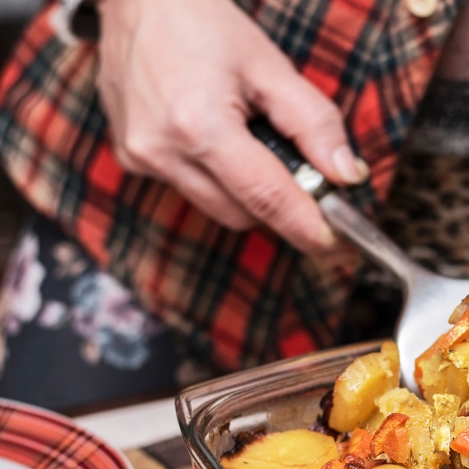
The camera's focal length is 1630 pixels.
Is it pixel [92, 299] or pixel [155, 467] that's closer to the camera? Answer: pixel [155, 467]
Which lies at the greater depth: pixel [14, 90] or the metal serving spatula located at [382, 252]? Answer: pixel [14, 90]
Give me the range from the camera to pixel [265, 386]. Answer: 86.2cm
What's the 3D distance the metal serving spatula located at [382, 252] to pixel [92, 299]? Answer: 29.7cm
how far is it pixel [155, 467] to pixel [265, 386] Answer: 11.9cm
